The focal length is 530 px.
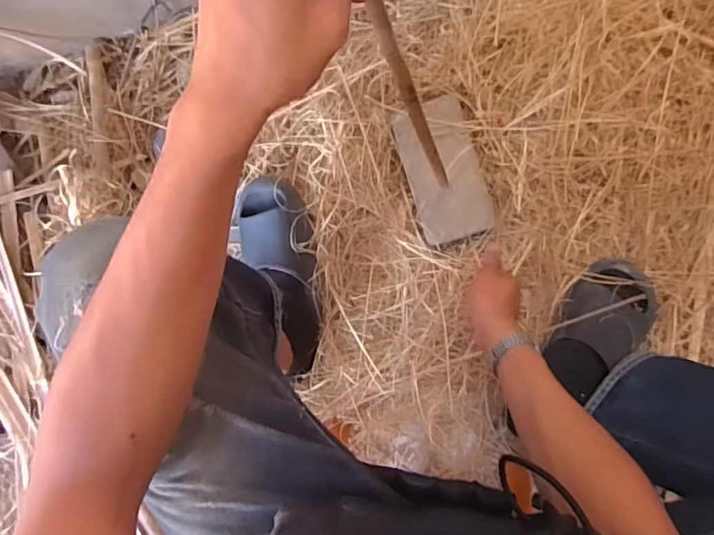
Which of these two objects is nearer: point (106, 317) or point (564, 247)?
point (106, 317)

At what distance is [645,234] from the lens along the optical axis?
2.544 feet

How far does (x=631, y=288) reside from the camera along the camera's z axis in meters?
0.747

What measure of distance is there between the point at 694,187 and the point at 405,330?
46.0 centimetres

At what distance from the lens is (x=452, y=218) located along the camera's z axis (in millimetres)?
781

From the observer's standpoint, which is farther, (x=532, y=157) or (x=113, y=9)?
(x=113, y=9)

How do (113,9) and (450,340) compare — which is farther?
(113,9)

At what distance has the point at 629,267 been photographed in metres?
0.749

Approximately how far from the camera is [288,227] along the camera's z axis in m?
0.814

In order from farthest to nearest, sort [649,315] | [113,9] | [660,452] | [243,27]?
[113,9] > [649,315] > [660,452] > [243,27]

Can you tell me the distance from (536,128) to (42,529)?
2.376 feet

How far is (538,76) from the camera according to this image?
0.765 m

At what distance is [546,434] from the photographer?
0.497 meters

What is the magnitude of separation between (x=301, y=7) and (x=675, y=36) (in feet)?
2.215

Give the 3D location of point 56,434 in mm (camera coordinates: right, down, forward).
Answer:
(-175, 97, 307)

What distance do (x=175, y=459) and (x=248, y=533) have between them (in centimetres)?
10.2

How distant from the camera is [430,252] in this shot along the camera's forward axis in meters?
0.784

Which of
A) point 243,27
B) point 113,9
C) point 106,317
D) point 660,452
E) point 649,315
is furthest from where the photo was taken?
point 113,9

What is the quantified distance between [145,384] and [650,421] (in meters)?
0.532

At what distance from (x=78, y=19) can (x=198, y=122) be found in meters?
0.797

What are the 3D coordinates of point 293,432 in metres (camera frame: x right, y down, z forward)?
(-0.055, 0.142, 0.453)

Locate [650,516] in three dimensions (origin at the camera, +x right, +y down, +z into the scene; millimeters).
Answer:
(229, 194, 412)

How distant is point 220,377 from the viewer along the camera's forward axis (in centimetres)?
40.5
